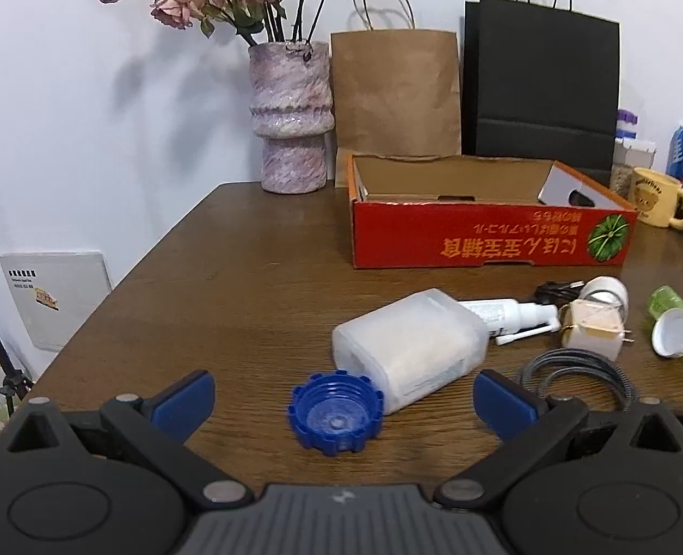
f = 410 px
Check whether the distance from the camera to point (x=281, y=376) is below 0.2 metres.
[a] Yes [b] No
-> b
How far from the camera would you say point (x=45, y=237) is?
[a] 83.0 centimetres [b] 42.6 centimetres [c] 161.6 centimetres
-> a
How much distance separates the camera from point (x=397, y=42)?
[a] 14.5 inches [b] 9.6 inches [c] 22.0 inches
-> c
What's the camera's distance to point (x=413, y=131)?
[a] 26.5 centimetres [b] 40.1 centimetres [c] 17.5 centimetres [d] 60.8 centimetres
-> d
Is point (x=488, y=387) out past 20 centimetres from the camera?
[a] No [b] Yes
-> a
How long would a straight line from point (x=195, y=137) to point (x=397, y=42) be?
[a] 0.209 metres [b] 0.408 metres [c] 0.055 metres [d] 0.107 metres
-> b
